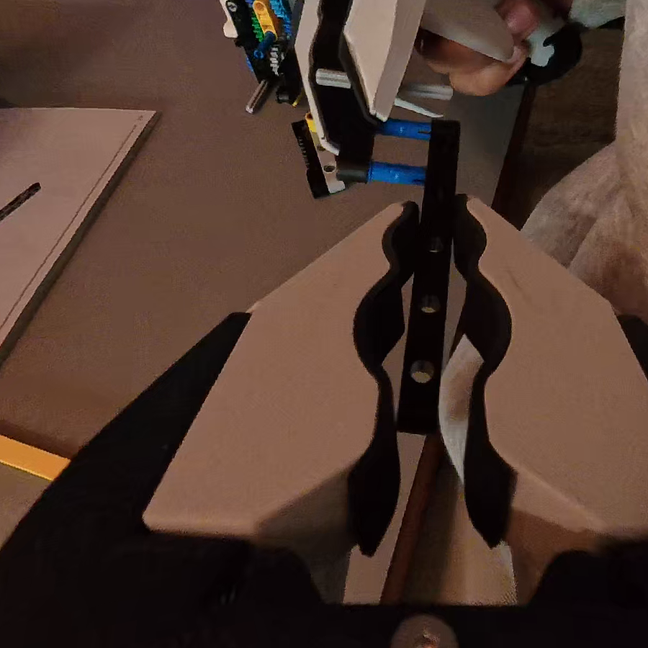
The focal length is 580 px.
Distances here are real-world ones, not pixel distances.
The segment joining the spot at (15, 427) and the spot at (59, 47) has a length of 0.28 m.
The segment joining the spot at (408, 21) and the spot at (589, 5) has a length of 0.14 m.
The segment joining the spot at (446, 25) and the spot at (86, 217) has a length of 0.21 m.
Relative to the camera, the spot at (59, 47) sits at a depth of 0.42 m.
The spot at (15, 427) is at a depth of 0.26 m.
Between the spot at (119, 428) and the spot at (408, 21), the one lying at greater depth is the spot at (408, 21).
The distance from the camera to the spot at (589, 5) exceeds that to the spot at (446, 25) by 0.06 m.
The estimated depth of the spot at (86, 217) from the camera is 0.31 m.
